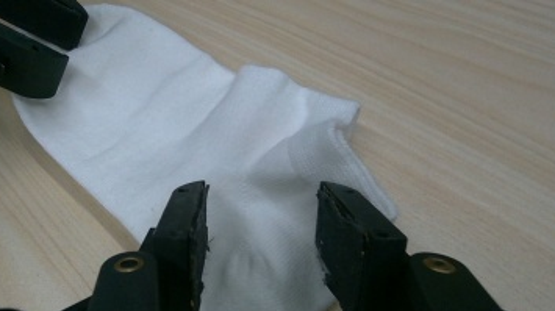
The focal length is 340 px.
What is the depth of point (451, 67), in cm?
14.7
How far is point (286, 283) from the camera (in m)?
0.093
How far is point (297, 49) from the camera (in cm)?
16.2
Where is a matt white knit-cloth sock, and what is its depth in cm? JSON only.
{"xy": [155, 121], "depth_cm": 13.9}
